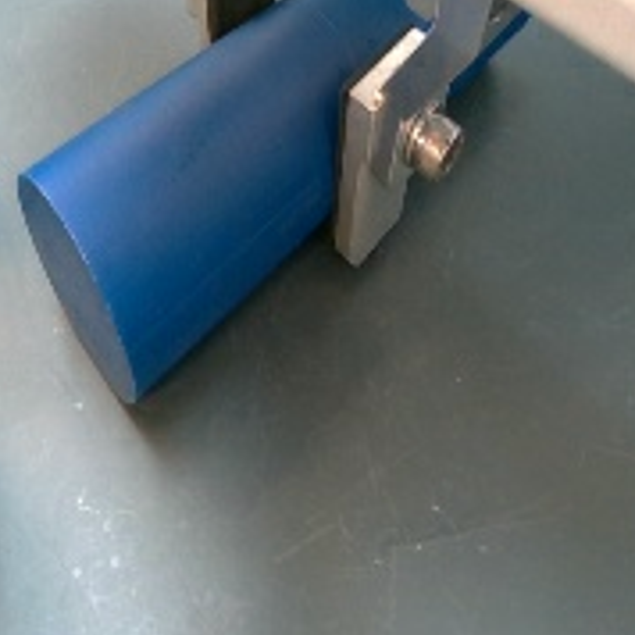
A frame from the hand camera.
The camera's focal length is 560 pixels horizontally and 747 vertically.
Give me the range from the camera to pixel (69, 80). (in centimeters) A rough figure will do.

It's roughly 16 cm from the lens.

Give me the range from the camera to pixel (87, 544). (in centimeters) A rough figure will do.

It's roughly 11 cm from the lens.

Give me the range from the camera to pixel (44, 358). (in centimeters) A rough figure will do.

It's roughly 12 cm from the lens.

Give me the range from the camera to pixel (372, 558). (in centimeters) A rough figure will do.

It's roughly 11 cm from the lens.

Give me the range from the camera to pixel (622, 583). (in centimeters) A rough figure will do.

It's roughly 12 cm from the lens.

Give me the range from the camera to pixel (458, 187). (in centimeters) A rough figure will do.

It's roughly 16 cm from the lens.

